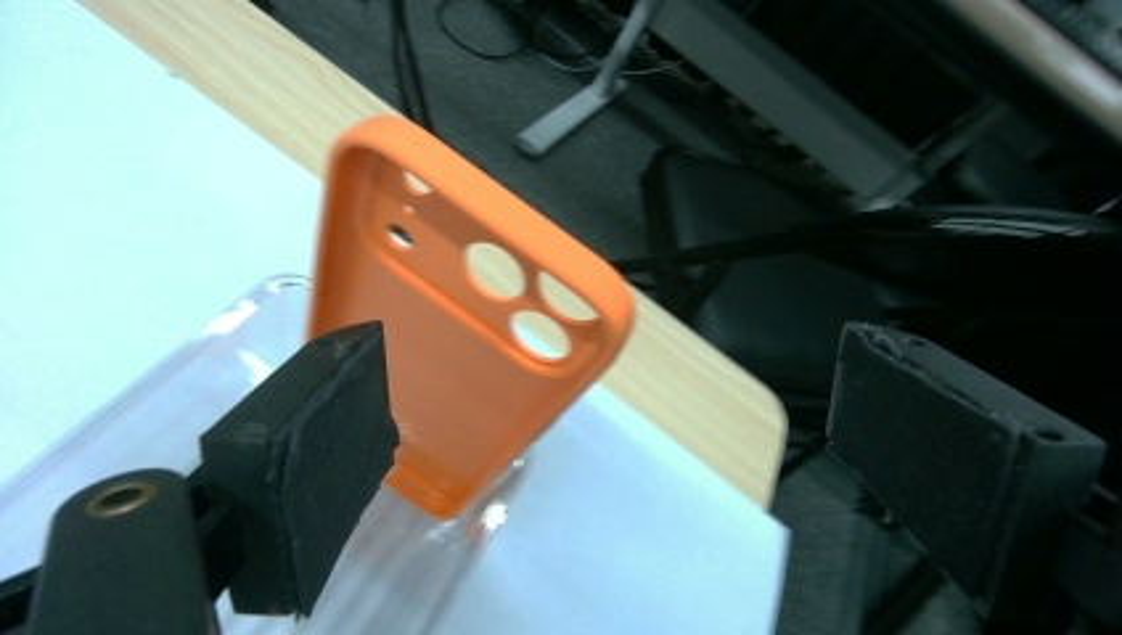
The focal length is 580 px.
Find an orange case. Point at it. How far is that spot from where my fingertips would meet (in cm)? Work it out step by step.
Where the fingertips would meet: at (605, 350), depth ≈ 11.2 cm
Orange case: at (504, 308), depth ≈ 14.4 cm
Forward = object depth - fingertip depth = 14.4 - 11.2 = 3.2 cm
Right of the fingertips ≈ -2.3 cm
Down from the fingertips ≈ -0.9 cm
Total distance = √(forward² + right² + down²) = √(3.2² + (-2.3)² + (-0.9)²) = 4.0 cm
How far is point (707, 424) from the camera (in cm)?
34.8
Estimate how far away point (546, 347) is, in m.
0.29
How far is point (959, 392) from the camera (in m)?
0.07
